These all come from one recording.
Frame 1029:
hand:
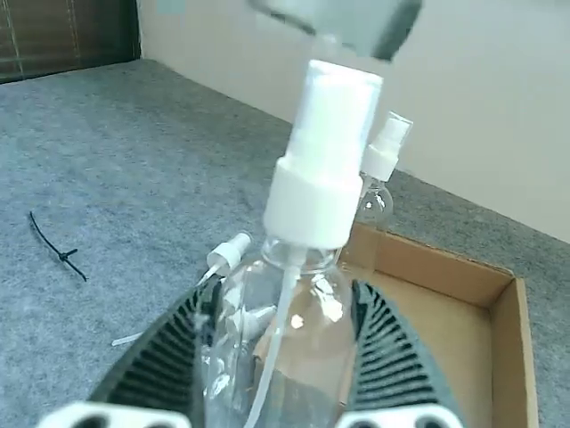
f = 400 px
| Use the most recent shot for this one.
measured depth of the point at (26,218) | 13.9 inches |
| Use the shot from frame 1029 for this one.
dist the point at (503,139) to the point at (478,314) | 7.8 inches |
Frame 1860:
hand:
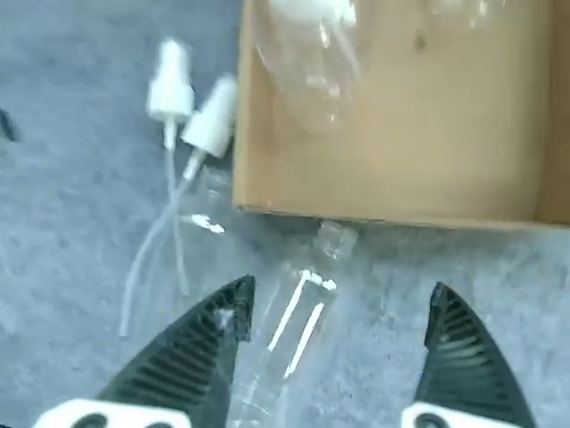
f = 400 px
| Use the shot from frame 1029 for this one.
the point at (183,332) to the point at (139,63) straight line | 27.9 inches |
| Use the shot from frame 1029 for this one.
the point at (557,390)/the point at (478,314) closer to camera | The point at (557,390) |
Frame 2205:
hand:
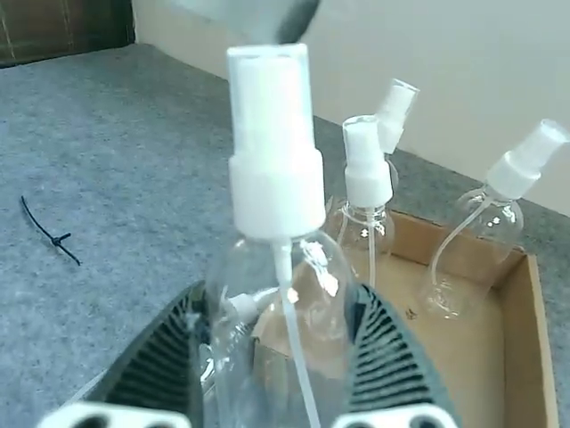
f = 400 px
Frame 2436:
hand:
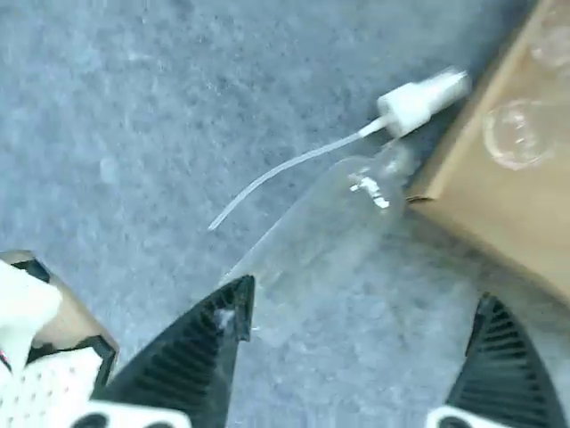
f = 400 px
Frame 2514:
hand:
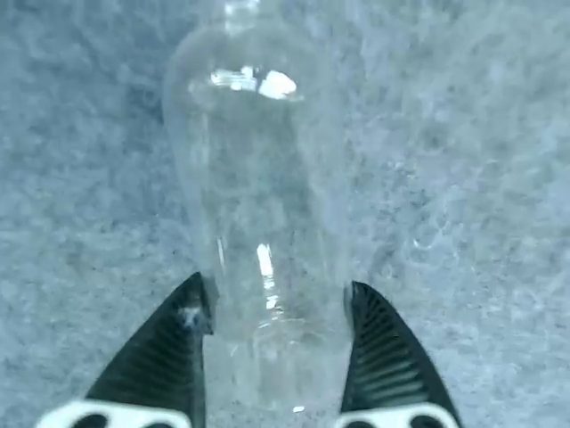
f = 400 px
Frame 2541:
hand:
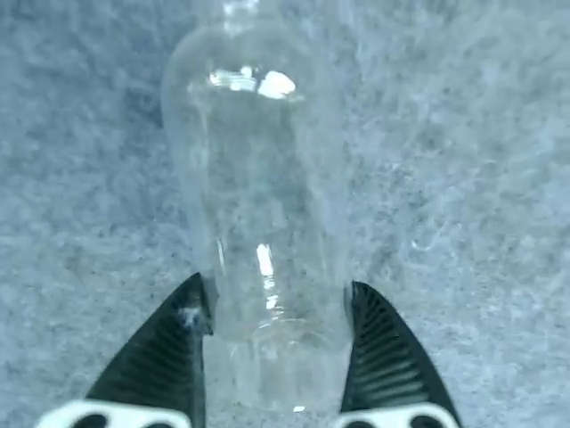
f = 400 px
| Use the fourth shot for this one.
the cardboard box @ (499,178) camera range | 8.2 inches |
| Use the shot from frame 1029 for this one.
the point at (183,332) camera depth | 3.9 inches |
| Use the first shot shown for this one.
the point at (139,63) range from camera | 27.5 inches |
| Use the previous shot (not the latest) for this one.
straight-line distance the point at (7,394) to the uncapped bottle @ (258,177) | 5.1 inches |
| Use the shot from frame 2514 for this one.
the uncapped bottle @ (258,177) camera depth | 4.8 inches |
